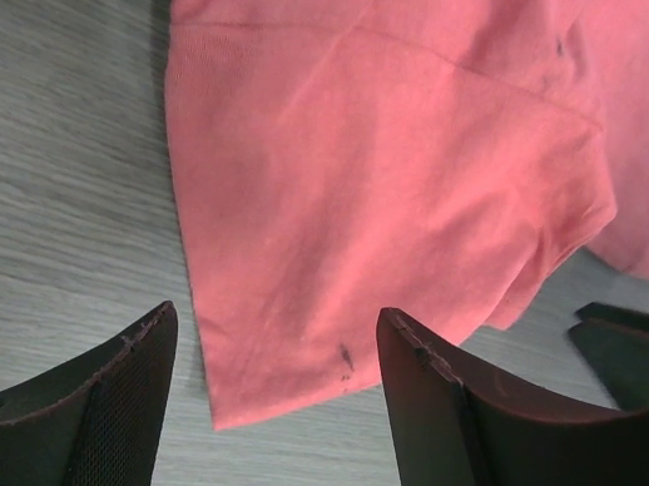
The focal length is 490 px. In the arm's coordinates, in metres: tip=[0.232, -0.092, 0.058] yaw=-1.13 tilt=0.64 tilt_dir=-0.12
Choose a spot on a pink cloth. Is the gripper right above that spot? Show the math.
Pink cloth: at (389, 120)
Where the gripper would land: (243, 275)
Error right in the picture ~ 0.061 m
Error up in the picture ~ 0.053 m
Picture right, in the arm's axes = (cos(yaw), sin(yaw)) = (cos(-1.13), sin(-1.13)) = (0.427, -0.904)
Picture up, in the arm's axes = (-sin(yaw), cos(yaw)) = (0.904, 0.427)
Move = error right * picture right + error up * picture up = 0.061 * (0.427, -0.904) + 0.053 * (0.904, 0.427) = (0.074, -0.033) m
Target = tip + move = (0.232, -0.092) + (0.074, -0.033) = (0.306, -0.125) m
Distance to move = sqrt(0.074**2 + (-0.033)**2) = 0.081 m
Lined up (within 0.02 m)? 0.081 >= 0.02, so no
